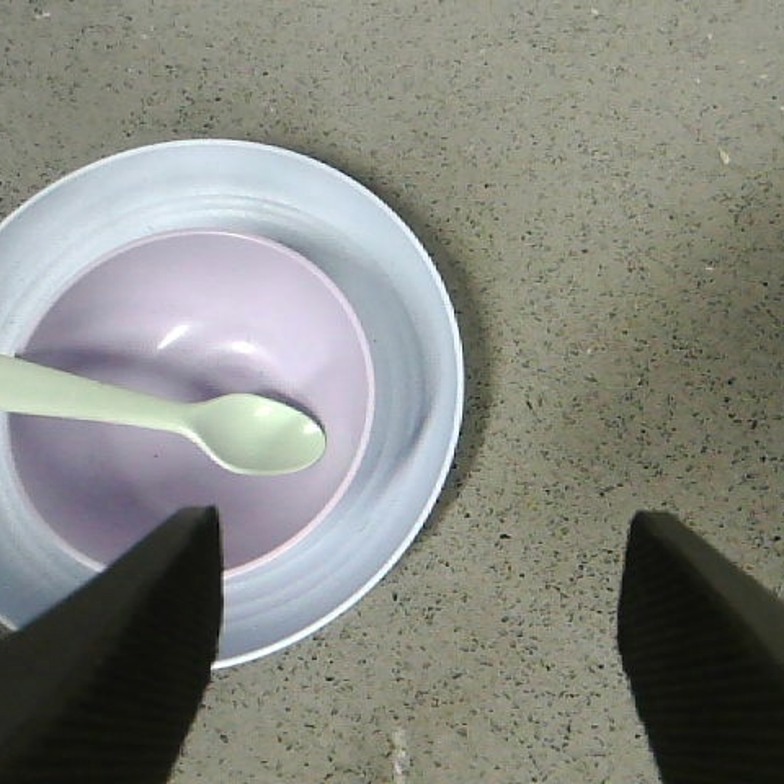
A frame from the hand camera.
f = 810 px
my fingertips and the spoon: how far apart?
1: 22.6 cm
2: 12.6 cm
1
How far must you still advance to be level with the bowl at 53,530?
1: 14.4 cm
2: 25.3 cm
1
Should the TCP slide left or right to align with the bowl at 53,530?
1: left
2: right
1
